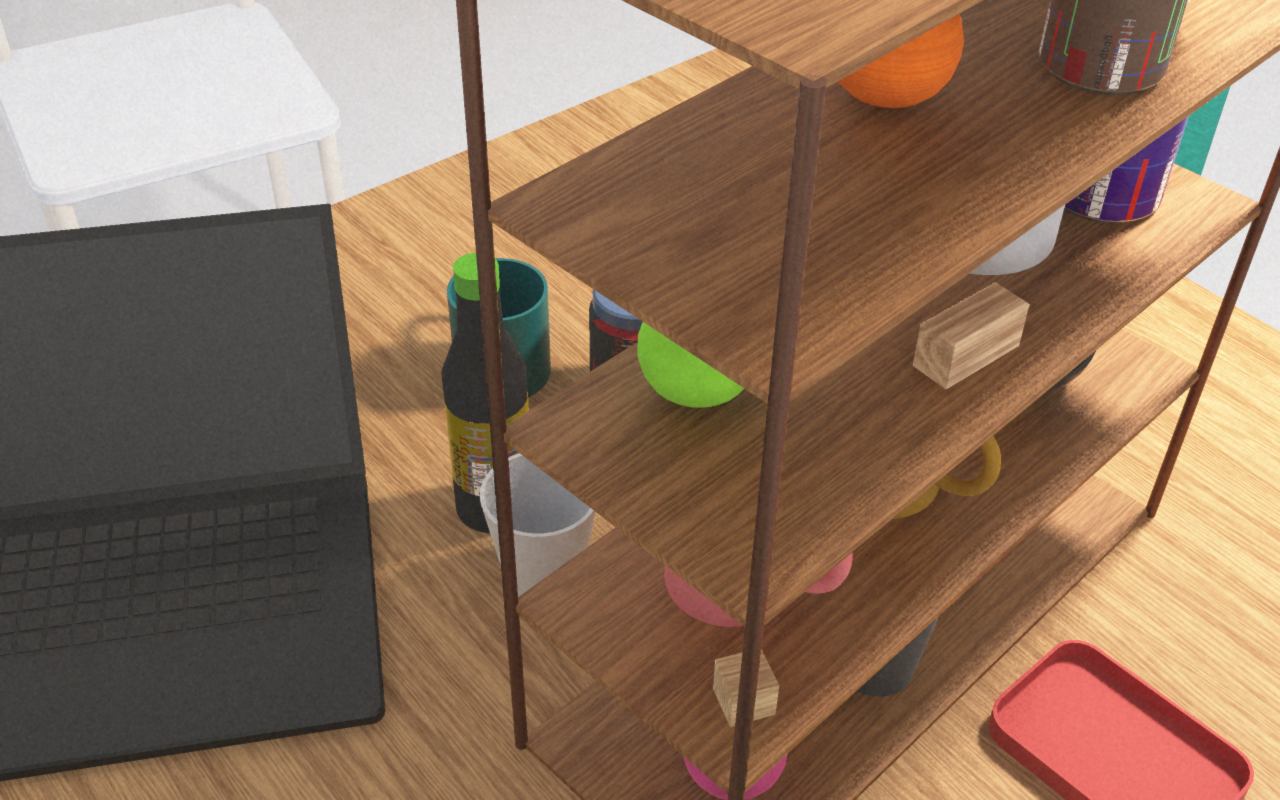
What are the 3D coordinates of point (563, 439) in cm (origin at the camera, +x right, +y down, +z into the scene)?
(-4.0, 2.1, 75.0)

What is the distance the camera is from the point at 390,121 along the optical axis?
9.622 ft

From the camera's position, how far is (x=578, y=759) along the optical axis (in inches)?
36.92

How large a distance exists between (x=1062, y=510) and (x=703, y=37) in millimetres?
713

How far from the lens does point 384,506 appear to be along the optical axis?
3.632 feet

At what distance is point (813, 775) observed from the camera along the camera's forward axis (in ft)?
3.06

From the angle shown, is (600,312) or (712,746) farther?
(600,312)

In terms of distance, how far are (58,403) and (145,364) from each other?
69mm

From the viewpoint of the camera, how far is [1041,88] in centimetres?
74.2

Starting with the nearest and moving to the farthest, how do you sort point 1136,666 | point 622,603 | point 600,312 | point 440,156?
1. point 622,603
2. point 1136,666
3. point 600,312
4. point 440,156

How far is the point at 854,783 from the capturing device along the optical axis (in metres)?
0.93

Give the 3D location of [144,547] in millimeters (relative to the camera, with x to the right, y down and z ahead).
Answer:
(-364, 108, 1056)

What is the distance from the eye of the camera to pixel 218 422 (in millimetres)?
1092

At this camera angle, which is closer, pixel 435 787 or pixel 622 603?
pixel 622 603

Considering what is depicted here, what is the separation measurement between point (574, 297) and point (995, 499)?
0.50 m

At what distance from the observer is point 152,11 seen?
325.8cm

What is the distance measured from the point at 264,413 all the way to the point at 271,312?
7.7 centimetres
